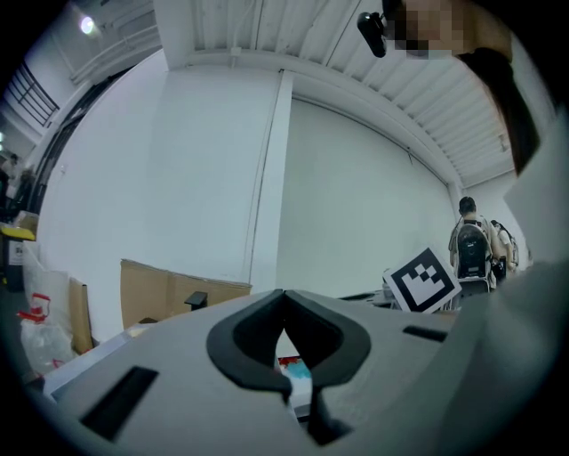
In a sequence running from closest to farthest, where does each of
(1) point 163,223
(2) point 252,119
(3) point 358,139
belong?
(1) point 163,223 < (2) point 252,119 < (3) point 358,139

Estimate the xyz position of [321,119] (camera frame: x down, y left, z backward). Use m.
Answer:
(-1.028, -0.361, -1.077)

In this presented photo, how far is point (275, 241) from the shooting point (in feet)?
1.750

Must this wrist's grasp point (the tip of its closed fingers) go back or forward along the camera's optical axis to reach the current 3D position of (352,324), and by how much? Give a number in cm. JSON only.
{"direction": "back", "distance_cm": 5.6}

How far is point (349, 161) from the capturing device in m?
1.032

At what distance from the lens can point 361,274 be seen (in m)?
0.847

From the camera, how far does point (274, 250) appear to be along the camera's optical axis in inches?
20.67

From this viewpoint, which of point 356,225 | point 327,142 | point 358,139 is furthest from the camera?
point 358,139

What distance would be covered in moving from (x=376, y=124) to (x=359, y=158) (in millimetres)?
738

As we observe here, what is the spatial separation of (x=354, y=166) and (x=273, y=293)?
125.3cm

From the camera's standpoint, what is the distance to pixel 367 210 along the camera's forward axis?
0.968 m

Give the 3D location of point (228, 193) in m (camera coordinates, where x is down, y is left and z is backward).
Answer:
(-0.142, 0.248, -0.559)

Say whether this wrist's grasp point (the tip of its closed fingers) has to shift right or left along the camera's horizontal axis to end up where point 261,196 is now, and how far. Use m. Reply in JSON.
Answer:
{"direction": "left", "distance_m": 0.104}

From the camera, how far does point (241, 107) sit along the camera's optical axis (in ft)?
2.226

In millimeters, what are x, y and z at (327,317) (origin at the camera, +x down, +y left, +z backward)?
(51, -24, -64)

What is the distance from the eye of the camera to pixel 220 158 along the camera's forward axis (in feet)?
1.914

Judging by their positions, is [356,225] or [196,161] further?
[356,225]

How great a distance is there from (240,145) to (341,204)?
756 mm

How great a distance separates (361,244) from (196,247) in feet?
3.292

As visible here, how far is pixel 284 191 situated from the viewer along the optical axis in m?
0.833

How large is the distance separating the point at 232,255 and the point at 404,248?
144.8 cm

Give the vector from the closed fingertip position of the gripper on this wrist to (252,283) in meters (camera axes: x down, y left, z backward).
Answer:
(0.167, 0.127, -0.372)

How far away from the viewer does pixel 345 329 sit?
52mm

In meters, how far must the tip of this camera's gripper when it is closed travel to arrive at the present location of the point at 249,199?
0.519

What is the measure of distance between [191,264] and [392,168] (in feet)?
6.251

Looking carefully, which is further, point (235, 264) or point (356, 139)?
point (356, 139)

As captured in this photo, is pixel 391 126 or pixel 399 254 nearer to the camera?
pixel 399 254
